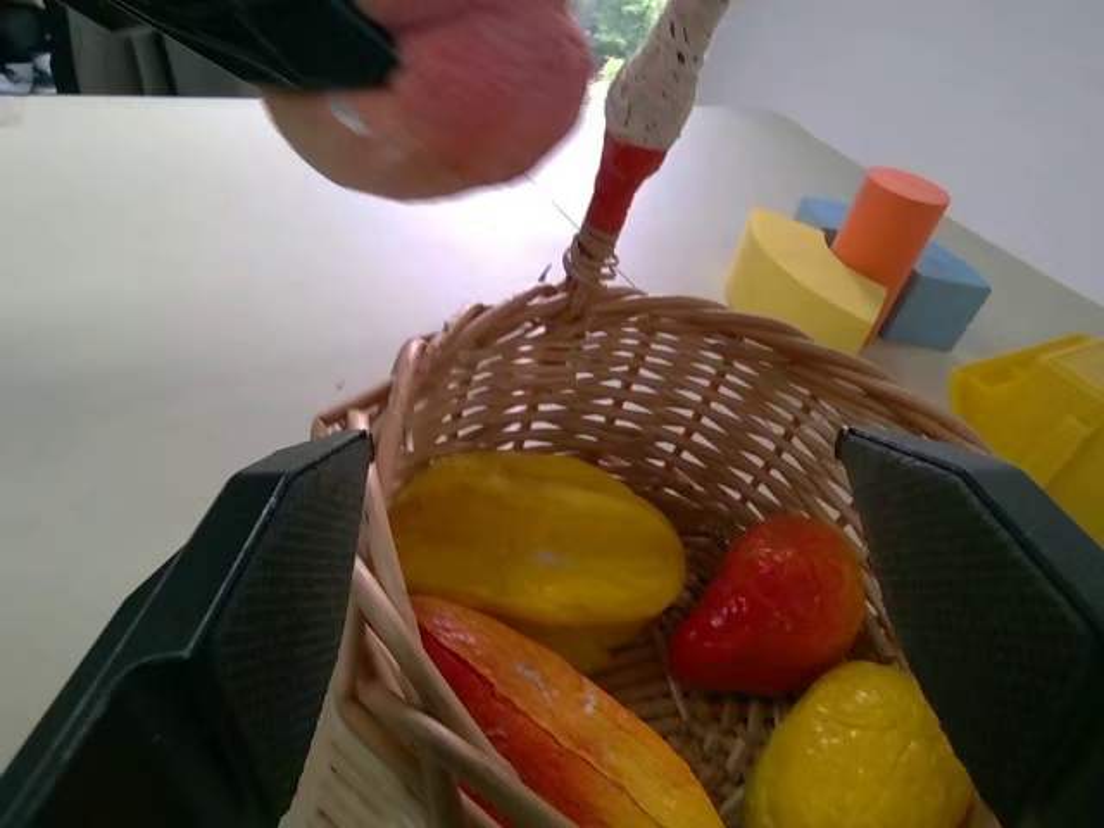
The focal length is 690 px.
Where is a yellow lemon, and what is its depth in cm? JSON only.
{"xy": [859, 758], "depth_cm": 16.8}
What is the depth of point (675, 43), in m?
0.156
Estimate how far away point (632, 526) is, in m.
0.208
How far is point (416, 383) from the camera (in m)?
0.169
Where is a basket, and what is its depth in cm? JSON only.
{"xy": [711, 406], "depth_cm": 24.8}
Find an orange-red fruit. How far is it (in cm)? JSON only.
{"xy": [777, 620], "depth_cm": 19.8}
